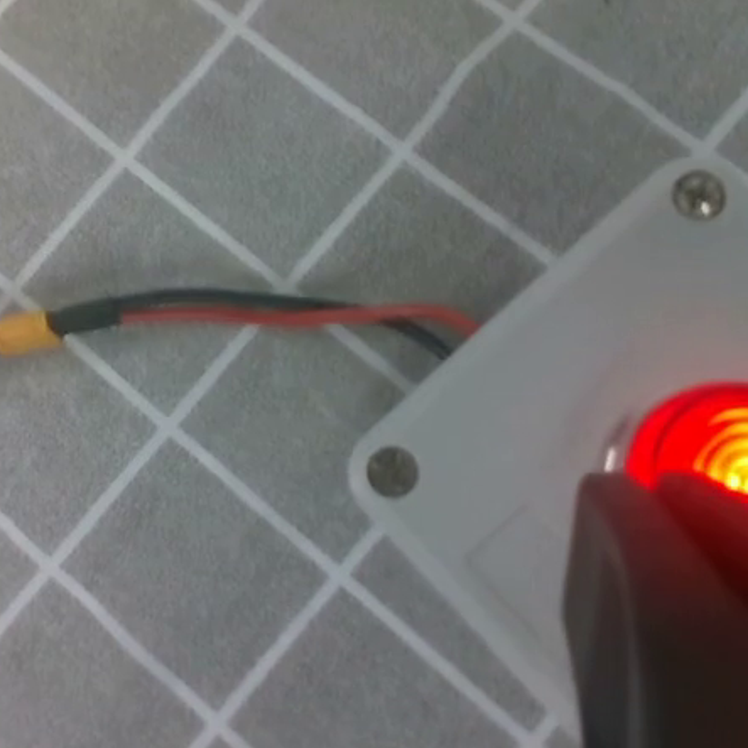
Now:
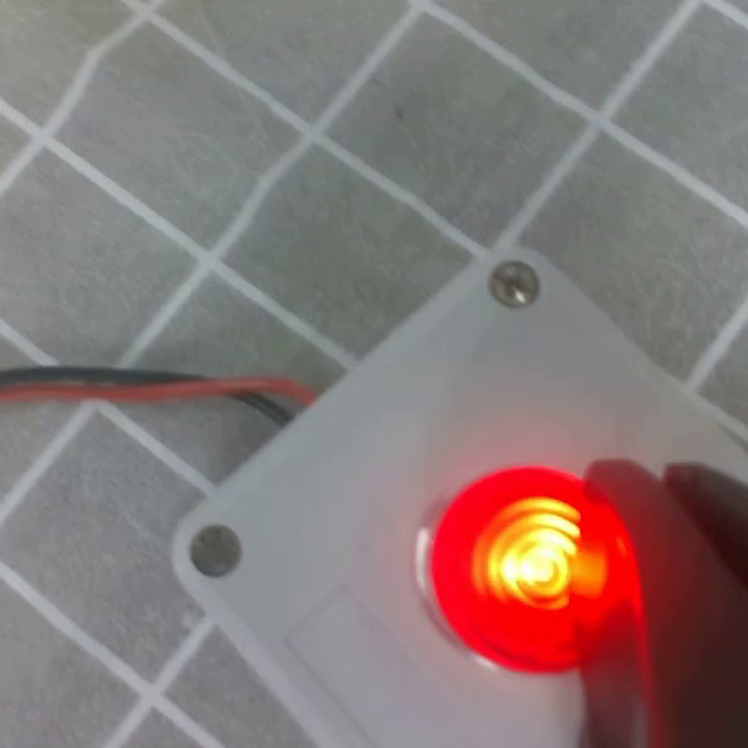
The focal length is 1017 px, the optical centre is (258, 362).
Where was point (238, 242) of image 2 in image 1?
[433, 131]
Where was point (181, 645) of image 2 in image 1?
[369, 527]
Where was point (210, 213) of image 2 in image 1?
[405, 103]
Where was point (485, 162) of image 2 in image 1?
[698, 49]
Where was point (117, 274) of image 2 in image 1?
[309, 164]
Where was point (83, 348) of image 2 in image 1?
[275, 237]
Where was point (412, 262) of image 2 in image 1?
[617, 153]
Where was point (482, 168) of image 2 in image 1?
[695, 55]
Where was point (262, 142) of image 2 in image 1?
[461, 29]
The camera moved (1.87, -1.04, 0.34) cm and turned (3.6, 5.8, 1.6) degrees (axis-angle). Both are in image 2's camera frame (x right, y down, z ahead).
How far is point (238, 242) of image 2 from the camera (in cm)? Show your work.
Same point in image 1: (433, 131)
Lens distortion: small
Without the rotation = (433, 131) rotated by (-3.6, -5.8, -1.6) degrees = (322, 196)
Parallax in x = 322 - 238 = 84 px
Pixels from centre = 322 - 258 = 64 px
Depth = (focal length · move right - pixels from centre · move ahead) / parallax = (1017 · 1.87 - 64 · 0.34) / 84 = (1901.79 - 21.76) / 84 = 1880.03 / 84 = 22.4 cm
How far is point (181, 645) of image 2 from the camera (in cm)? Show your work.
Same point in image 1: (369, 527)
Lens distortion: small
Without the rotation = (369, 527) rotated by (-3.6, -5.8, -1.6) degrees = (272, 590)
Parallax in x = 272 - 181 = 91 px
Pixels from centre = 272 - 258 = 14 px
Depth = (focal length · move right - pixels from centre · move ahead) / parallax = (1017 · 1.87 - 14 · 0.34) / 91 = (1901.79 - 4.76) / 91 = 1897.03 / 91 = 20.8 cm
